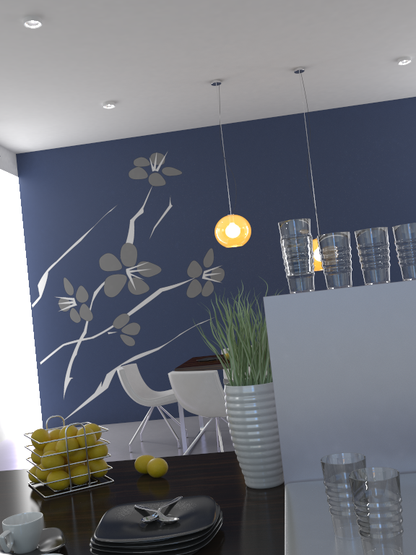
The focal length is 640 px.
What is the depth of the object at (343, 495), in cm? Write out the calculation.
Edges: (341, 453), (351, 539)
Actual size ≈ 13.7 cm
Apparent size = sqrt((351 - 341)^2 + (539 - 453)^2) = 87 px
Distance = focal length * actual size / apparent size = 640 * 13.7 / 87 = 100.8 cm
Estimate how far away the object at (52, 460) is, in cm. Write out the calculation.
Edges: (41, 460), (64, 460)
Actual size ≈ 6.2 cm
Apparent size = 64 - 41 = 23 px
Distance = focal length * actual size / apparent size = 640 * 6.2 / 23 = 172.5 cm
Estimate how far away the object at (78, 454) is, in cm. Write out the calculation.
Edges: (68, 455), (86, 455)
Actual size ≈ 4.8 cm
Apparent size = 86 - 68 = 18 px
Distance = focal length * actual size / apparent size = 640 * 4.8 / 18 = 170.7 cm
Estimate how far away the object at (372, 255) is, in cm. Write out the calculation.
Edges: (370, 228), (376, 283)
Actual size ≈ 12.1 cm
Apparent size = sqrt((376 - 370)^2 + (283 - 228)^2) = 55 px
Distance = focal length * actual size / apparent size = 640 * 12.1 / 55 = 140.8 cm
